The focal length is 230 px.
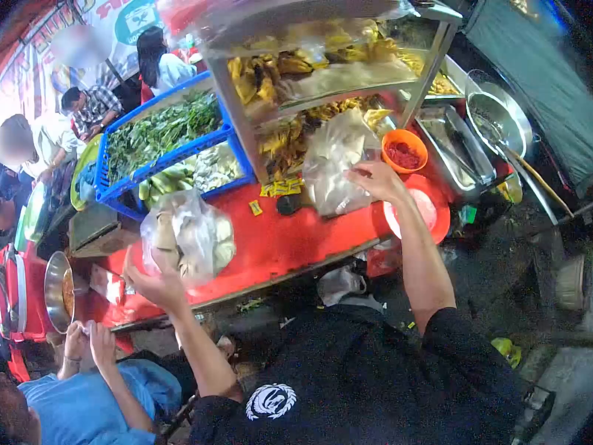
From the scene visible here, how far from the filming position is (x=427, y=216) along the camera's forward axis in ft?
1.923

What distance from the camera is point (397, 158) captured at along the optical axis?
0.643 meters

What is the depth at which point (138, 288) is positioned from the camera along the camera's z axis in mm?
331

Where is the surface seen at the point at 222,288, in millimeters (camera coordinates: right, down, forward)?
(-210, 186, 604)

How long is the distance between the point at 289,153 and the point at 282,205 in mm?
152

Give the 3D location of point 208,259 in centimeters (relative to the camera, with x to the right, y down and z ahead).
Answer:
(-21.3, 8.9, 51.8)

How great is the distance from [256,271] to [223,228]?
148 millimetres

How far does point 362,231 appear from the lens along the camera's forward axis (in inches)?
24.62

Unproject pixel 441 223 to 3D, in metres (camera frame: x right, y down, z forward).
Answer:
(0.437, -0.001, 0.587)

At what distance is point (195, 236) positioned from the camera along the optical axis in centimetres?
47.6

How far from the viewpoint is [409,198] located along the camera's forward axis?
1.306 ft

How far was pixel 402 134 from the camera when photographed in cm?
64.5

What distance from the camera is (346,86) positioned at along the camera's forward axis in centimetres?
45.7

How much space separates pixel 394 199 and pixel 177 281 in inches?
16.72

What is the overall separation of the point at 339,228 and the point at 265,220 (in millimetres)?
208

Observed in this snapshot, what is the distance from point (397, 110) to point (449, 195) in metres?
0.367

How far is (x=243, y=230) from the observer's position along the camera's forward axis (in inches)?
24.66
